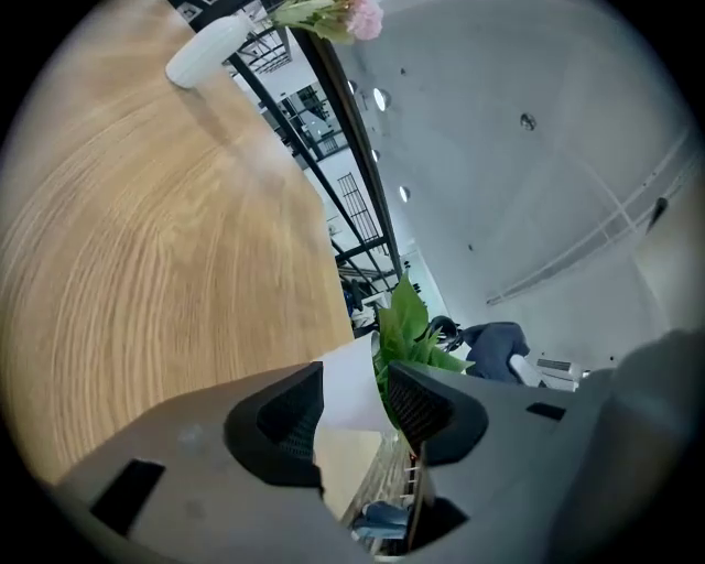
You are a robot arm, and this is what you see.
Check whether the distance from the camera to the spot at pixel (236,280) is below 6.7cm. No
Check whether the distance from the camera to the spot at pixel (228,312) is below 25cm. Yes
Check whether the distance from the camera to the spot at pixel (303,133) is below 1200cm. Yes
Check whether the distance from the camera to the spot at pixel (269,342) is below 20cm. Yes
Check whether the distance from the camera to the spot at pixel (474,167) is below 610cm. Yes
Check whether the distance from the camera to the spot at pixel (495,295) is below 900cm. Yes
